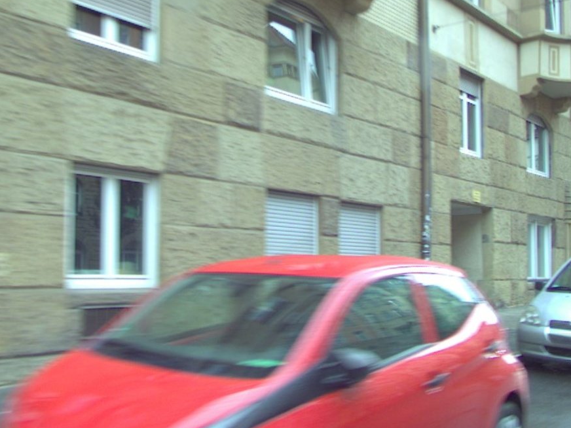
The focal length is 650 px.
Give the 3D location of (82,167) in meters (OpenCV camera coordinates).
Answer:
(-2.34, -0.53, 7.28)

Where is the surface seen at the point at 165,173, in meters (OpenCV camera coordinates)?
(-1.51, -0.49, 8.08)

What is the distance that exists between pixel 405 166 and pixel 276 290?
9062 millimetres

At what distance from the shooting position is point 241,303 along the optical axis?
14.7 ft

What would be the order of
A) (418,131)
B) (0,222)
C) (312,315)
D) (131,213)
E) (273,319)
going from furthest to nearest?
(418,131)
(131,213)
(0,222)
(312,315)
(273,319)

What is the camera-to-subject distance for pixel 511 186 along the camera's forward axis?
16838 mm

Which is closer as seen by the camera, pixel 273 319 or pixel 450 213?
pixel 273 319

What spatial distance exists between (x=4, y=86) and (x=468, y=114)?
11.4 metres

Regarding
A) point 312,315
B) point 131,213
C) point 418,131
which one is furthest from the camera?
point 418,131

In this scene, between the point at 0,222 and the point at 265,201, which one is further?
the point at 265,201

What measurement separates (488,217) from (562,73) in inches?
170

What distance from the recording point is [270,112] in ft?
31.9

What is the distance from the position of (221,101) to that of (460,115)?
24.1ft

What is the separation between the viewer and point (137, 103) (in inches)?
305

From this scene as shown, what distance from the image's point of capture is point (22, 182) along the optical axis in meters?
6.45

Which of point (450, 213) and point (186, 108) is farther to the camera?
point (450, 213)

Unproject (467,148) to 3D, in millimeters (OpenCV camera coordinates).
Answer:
(3910, -1383, 15479)

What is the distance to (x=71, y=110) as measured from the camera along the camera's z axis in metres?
6.98

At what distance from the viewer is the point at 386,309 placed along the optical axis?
395cm

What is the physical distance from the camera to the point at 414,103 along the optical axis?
13.2 metres

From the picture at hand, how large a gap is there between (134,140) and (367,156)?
520cm

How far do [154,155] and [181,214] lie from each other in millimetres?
828

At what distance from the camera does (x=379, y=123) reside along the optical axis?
1219 cm
